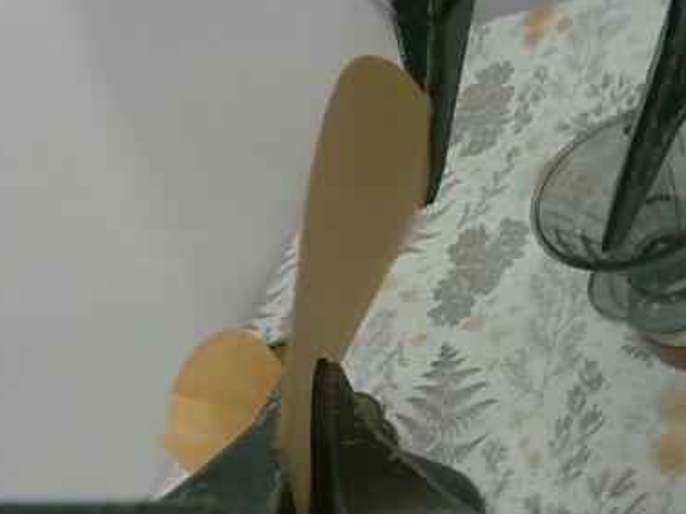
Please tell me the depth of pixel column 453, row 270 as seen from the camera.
0.721 m
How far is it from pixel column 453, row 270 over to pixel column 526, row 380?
0.162 m
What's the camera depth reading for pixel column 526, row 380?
0.592 m
